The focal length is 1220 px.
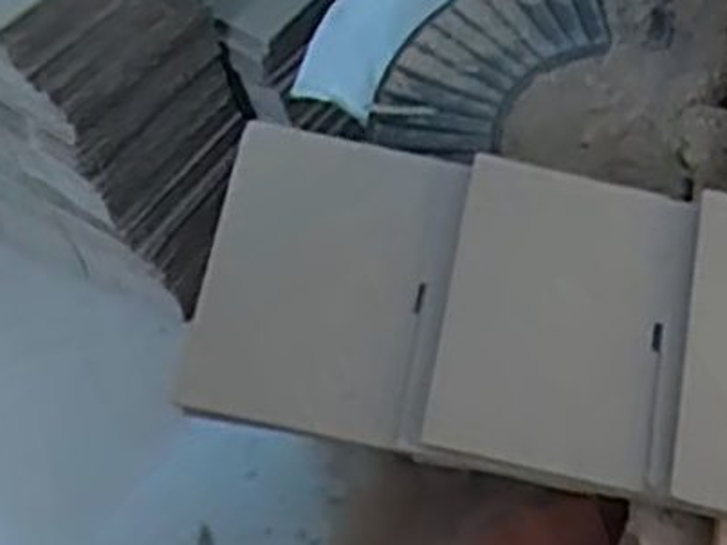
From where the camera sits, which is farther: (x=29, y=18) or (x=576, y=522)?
(x=29, y=18)

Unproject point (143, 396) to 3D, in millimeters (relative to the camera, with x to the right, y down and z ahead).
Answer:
(-154, 86, 856)

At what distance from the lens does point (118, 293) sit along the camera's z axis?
0.887 m

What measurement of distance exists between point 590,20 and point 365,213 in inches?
7.27

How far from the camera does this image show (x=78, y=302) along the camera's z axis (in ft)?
2.915

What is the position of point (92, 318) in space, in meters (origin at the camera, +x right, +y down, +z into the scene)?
(-0.195, 0.033, 0.884)

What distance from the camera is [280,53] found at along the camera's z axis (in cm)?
83.3

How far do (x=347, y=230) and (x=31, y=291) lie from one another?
449 millimetres

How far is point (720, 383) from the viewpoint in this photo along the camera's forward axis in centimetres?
47.9

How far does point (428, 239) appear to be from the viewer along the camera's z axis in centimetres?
52.0

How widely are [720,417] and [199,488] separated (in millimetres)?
448

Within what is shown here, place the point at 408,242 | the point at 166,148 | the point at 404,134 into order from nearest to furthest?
the point at 408,242 → the point at 404,134 → the point at 166,148

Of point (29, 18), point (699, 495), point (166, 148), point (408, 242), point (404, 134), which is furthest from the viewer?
point (166, 148)

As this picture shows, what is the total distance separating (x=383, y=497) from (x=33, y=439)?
0.342 meters

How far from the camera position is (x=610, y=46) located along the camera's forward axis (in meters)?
0.616

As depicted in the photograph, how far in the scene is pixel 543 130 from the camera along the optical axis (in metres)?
0.586

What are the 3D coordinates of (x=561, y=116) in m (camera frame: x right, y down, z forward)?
(0.096, -0.075, 0.591)

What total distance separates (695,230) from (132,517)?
0.467 m

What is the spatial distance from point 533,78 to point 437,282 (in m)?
0.145

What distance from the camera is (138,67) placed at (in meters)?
0.779

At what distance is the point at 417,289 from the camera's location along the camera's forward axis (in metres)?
0.512

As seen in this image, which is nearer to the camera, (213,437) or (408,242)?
(408,242)

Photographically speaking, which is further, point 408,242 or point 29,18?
point 29,18
